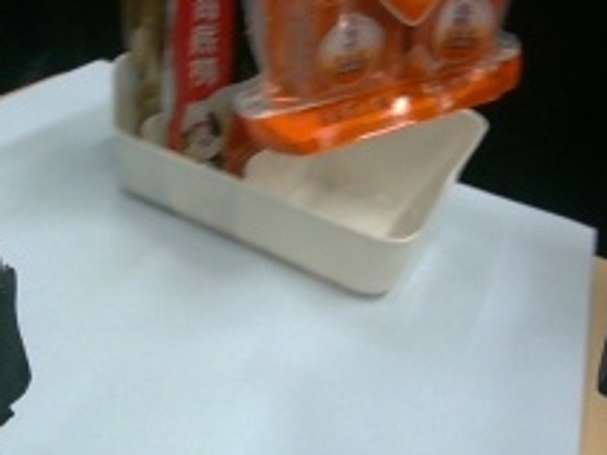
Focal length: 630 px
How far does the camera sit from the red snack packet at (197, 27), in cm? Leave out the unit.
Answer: 38.2
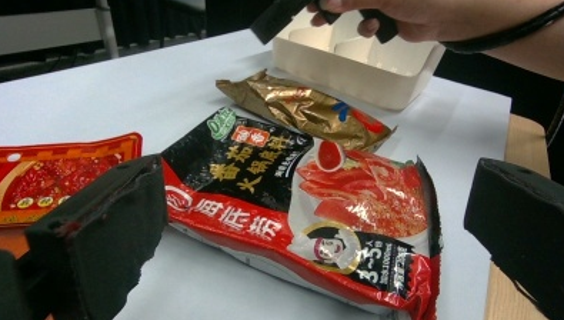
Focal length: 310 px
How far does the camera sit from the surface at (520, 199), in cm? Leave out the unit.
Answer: 7.0
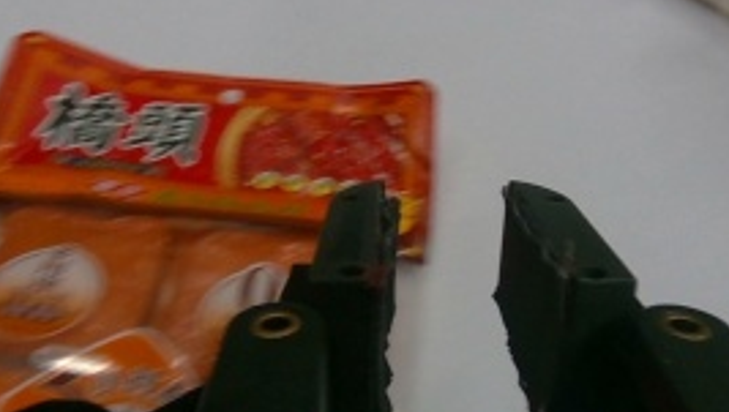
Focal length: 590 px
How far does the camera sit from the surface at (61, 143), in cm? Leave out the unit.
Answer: 25.2
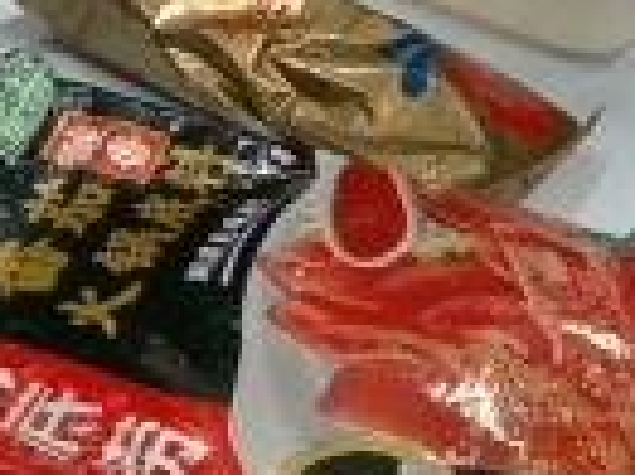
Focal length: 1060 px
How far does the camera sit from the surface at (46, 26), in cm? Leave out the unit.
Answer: 37.1
